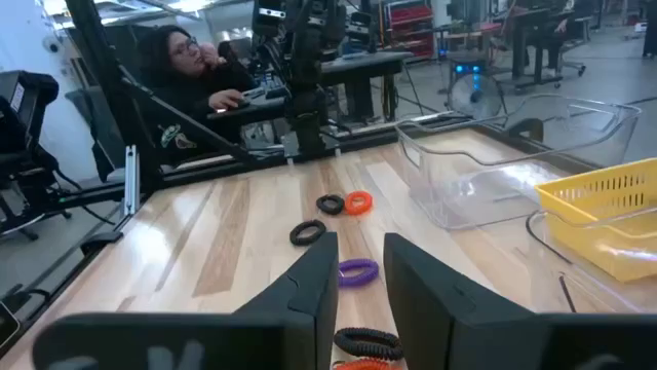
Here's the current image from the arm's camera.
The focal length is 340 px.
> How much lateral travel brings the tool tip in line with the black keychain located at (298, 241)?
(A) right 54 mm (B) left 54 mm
B
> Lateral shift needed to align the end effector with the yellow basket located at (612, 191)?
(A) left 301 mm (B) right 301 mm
B
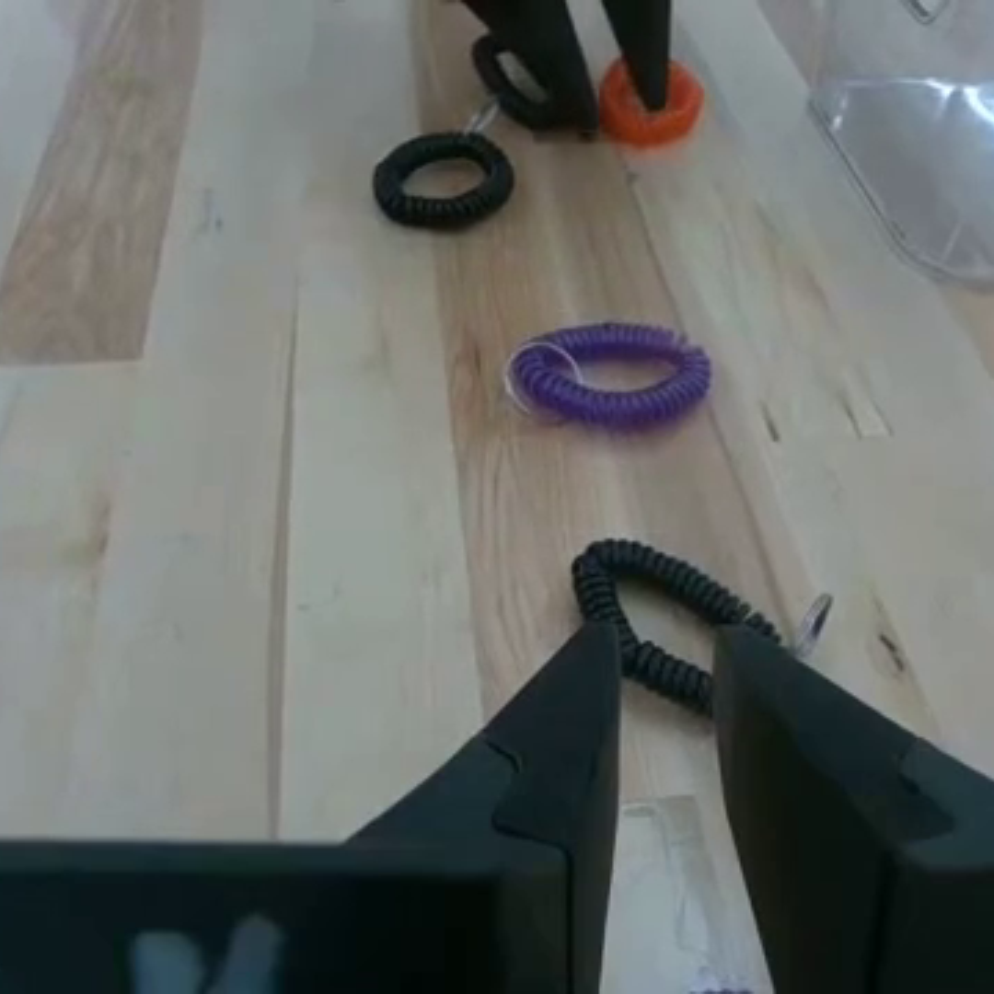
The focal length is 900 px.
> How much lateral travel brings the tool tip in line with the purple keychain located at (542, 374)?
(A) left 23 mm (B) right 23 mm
A
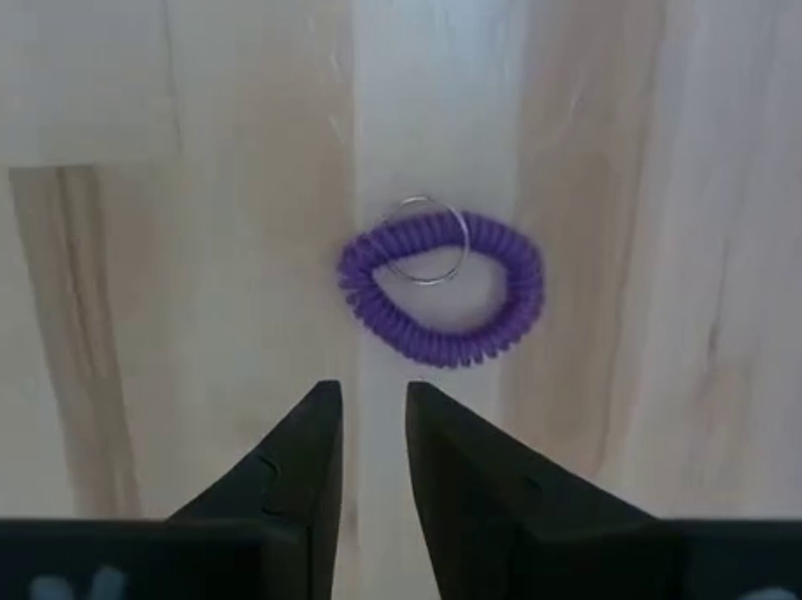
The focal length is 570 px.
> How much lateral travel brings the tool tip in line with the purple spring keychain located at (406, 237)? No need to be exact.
right 12 mm
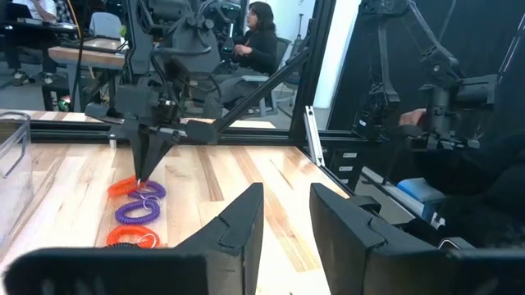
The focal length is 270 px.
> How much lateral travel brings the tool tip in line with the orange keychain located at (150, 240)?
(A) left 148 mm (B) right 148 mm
A
